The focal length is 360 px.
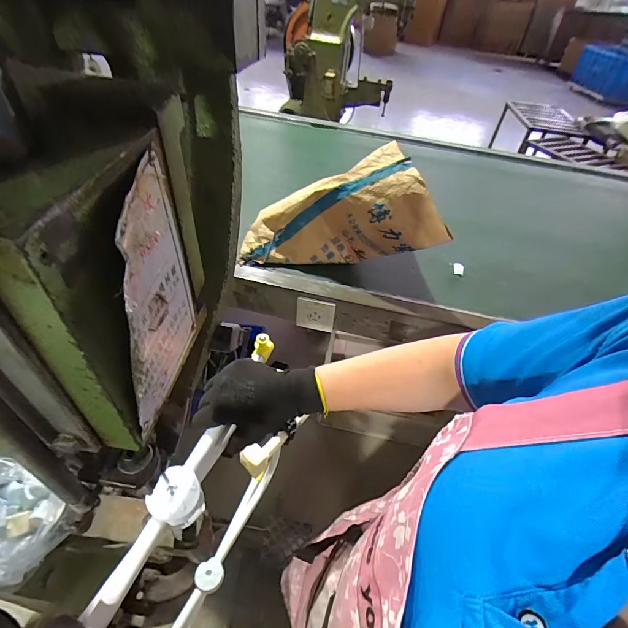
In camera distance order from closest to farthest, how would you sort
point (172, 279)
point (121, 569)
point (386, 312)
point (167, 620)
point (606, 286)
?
point (172, 279) < point (121, 569) < point (386, 312) < point (167, 620) < point (606, 286)

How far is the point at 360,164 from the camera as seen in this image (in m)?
0.86

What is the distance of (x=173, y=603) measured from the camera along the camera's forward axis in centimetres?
98.5

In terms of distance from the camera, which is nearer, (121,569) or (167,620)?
(121,569)

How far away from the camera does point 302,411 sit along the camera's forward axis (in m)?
0.41

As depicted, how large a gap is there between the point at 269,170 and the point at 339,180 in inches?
18.64

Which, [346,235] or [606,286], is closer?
[346,235]

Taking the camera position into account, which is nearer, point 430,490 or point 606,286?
point 430,490

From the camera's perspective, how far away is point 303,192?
84.7 cm

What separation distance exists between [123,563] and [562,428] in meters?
0.35

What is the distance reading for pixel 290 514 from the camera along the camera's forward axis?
3.971 feet

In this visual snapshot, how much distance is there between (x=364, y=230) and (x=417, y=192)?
5.48 inches

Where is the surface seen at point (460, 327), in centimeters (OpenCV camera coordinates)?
(32.1, 2.9, 79.5)

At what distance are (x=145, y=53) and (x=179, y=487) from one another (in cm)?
33.8

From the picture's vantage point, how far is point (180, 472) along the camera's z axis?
1.164 feet

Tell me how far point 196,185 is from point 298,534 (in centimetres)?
124.0

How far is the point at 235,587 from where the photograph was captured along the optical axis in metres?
1.07

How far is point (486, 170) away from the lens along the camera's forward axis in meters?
1.40

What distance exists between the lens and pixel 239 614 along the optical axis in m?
1.05

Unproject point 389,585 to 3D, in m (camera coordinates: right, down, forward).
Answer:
(0.046, 0.166, 0.222)

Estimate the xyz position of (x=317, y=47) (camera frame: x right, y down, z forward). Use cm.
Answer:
(1.5, -116.0, 158.4)

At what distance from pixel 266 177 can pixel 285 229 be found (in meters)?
0.43

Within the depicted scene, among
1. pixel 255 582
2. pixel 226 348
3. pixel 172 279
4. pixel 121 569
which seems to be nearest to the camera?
pixel 172 279
